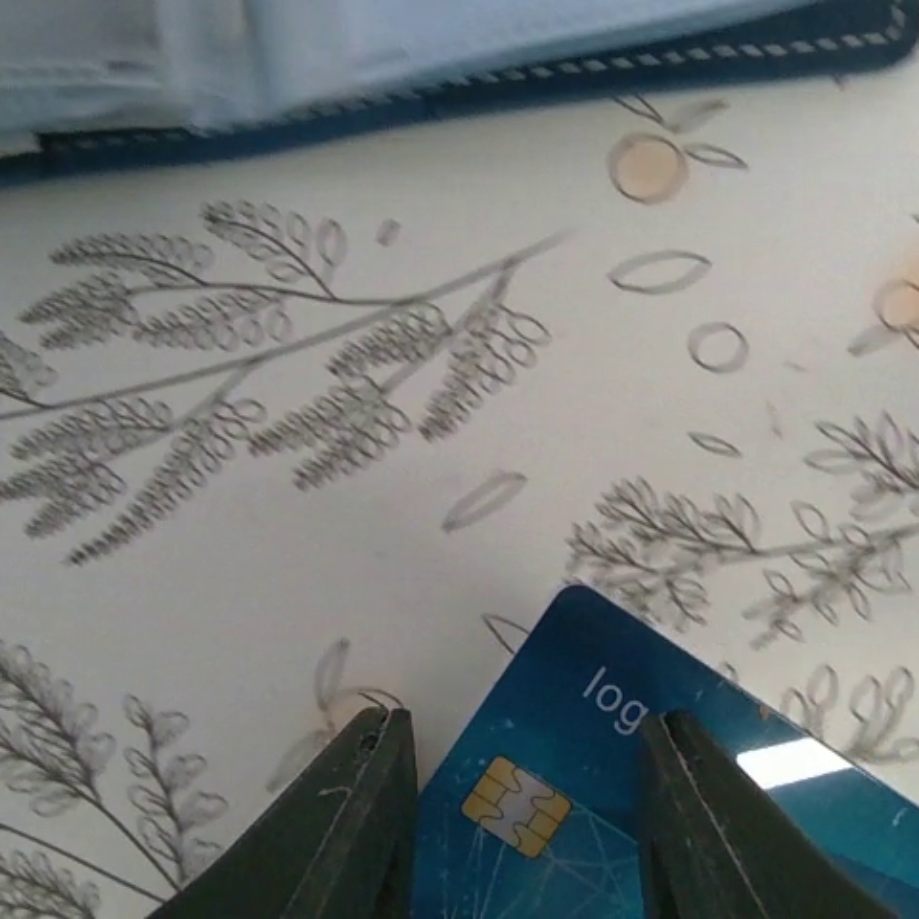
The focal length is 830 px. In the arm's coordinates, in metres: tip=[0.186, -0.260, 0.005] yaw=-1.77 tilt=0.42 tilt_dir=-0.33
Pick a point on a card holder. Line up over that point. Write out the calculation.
Card holder: at (835, 37)
Where the gripper would land: (529, 749)
Offset right in the image ~ 0.037 m
Offset up in the image ~ 0.082 m
Image right, in the arm's axes = (cos(yaw), sin(yaw)) = (cos(-1.77), sin(-1.77)) = (-0.198, -0.980)
Image up, in the arm's axes = (-sin(yaw), cos(yaw)) = (0.980, -0.198)
Move = offset right * image right + offset up * image up = 0.037 * (-0.198, -0.980) + 0.082 * (0.980, -0.198) = (0.073, -0.052) m
Goal = tip + move = (0.186, -0.260) + (0.073, -0.052) = (0.259, -0.312) m
Distance to move = sqrt(0.073**2 + (-0.052)**2) = 0.090 m
Already lined up (within 0.02 m)? 0.090 >= 0.02, so no
